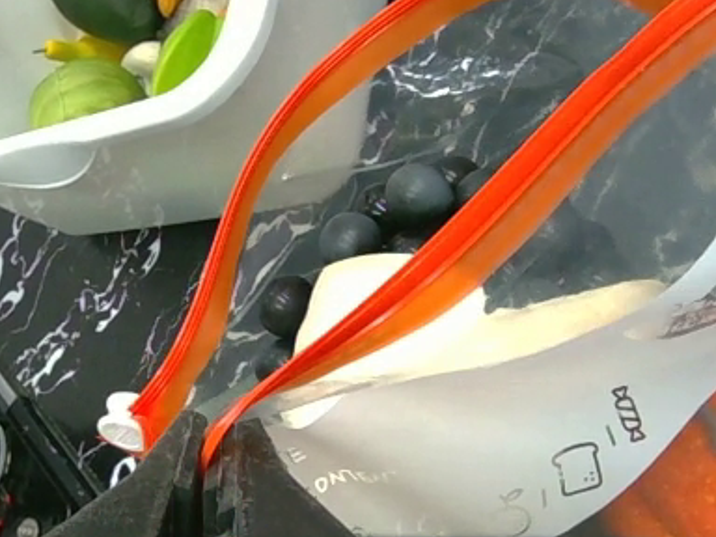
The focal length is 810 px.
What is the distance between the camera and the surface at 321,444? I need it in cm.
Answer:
around 13.1 cm
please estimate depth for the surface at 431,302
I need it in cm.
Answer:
around 13.4 cm
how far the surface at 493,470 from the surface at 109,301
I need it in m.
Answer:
around 0.461 m
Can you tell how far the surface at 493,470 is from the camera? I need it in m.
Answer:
around 0.134 m
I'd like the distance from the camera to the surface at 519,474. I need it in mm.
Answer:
around 134 mm
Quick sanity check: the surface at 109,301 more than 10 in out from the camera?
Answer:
yep
